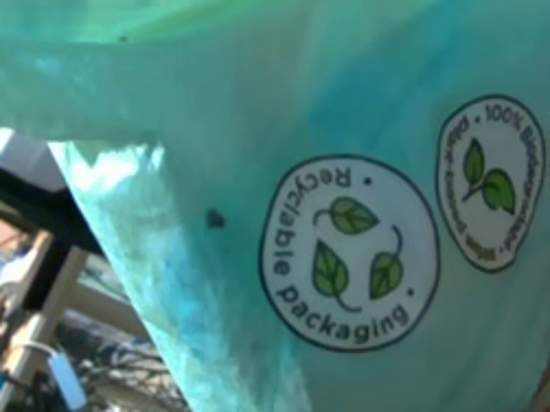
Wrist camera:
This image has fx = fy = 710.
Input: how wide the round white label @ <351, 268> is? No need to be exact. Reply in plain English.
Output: Approximately 18 mm.
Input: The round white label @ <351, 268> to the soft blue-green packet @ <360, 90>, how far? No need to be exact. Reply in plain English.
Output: approx 17 mm
